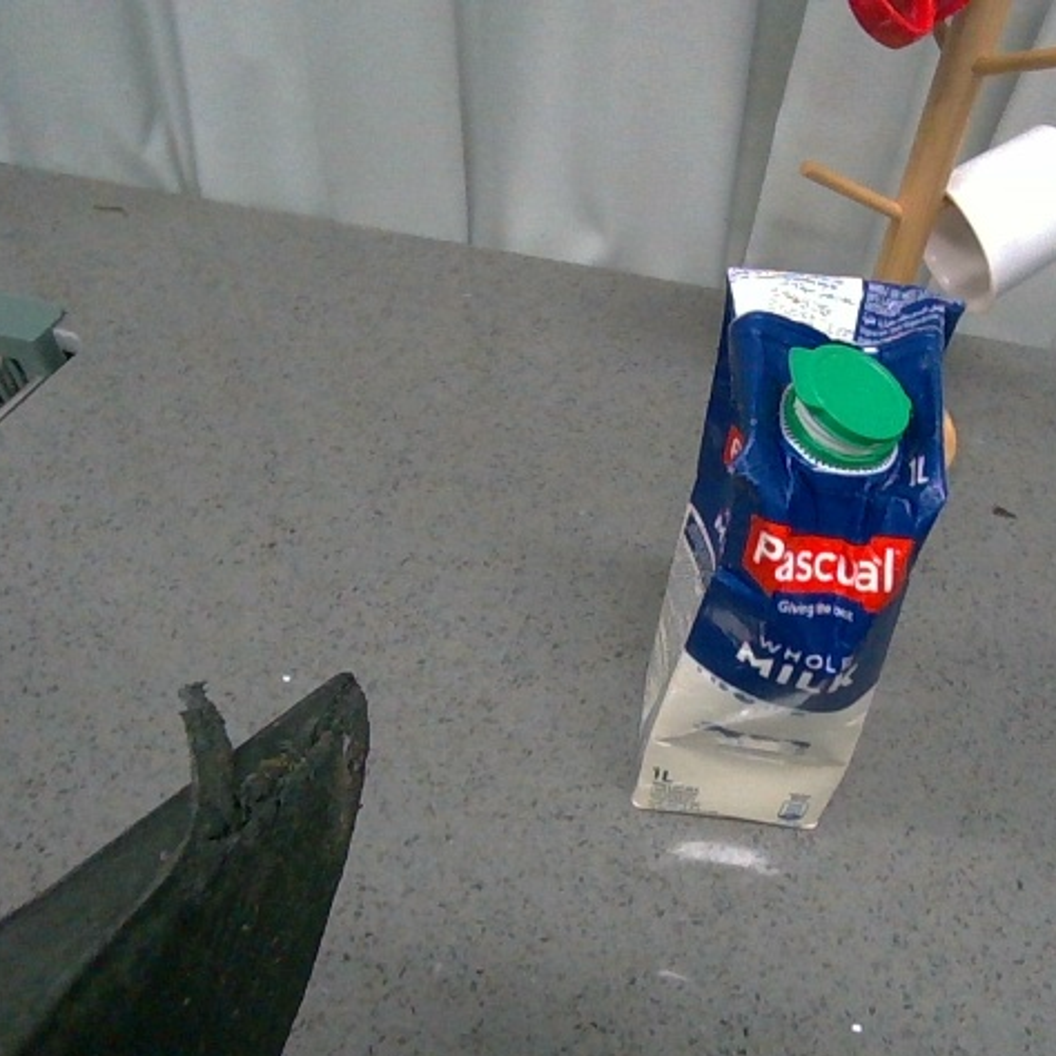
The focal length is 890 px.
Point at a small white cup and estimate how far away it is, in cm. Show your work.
Pixel: (1023, 201)
Edge pixels: (969, 161), (1044, 266)
Apparent span = √((1044 − 969)² + (266 − 161)²) = 129 px
True span ≈ 6.4 cm
Distance from the camera = focal length × true span / apparent span = 890 × 6.4 / 129 = 44.2 cm
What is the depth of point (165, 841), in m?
0.071
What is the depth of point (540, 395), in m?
0.525
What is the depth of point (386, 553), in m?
0.427
